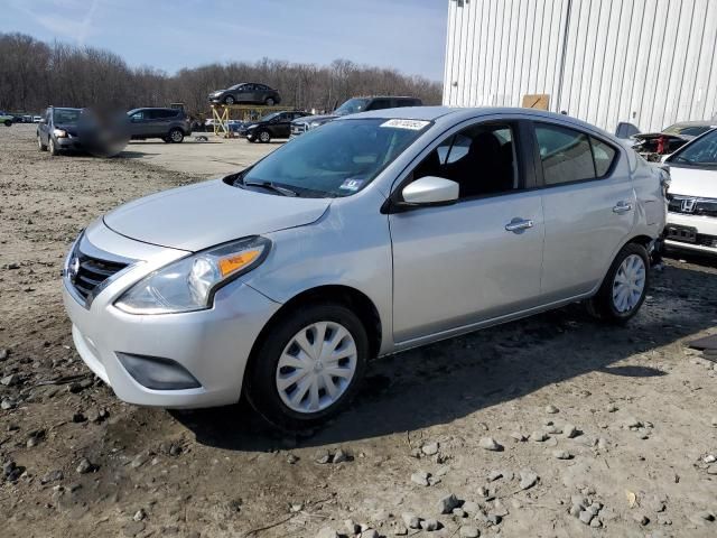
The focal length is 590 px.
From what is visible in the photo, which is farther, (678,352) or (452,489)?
(678,352)

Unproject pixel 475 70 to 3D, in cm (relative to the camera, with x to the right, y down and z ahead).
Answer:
(437, -742, 2220)

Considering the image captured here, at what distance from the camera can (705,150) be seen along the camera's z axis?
7320 millimetres

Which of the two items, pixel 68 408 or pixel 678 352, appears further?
pixel 678 352

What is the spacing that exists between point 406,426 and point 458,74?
867 inches

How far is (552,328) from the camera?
468 centimetres

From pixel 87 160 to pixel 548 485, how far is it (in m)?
19.1

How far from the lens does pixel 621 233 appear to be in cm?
443

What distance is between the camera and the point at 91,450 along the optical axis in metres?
2.91

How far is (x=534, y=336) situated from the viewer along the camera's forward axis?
14.8 ft

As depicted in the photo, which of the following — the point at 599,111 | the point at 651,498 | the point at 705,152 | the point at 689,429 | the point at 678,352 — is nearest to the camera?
the point at 651,498

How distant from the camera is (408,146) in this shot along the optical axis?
3.47m

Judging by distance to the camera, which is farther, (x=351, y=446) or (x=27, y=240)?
(x=27, y=240)

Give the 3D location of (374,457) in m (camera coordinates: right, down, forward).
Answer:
(0.08, 0.92, 2.89)

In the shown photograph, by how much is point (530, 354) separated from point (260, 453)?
213 centimetres

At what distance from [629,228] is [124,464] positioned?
148 inches

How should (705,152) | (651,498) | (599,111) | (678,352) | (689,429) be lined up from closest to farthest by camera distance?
(651,498), (689,429), (678,352), (705,152), (599,111)

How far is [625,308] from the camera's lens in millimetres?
4730

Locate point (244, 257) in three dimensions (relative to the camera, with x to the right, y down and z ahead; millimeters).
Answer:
(-530, -55, 2770)

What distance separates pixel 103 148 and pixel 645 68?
14417mm

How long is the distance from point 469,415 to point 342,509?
1078 millimetres

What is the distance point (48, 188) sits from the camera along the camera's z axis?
1216cm

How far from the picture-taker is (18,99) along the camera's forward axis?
164 feet
